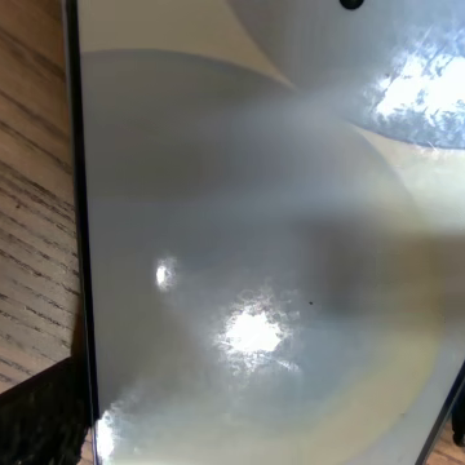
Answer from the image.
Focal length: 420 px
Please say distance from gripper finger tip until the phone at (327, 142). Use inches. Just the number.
2.2

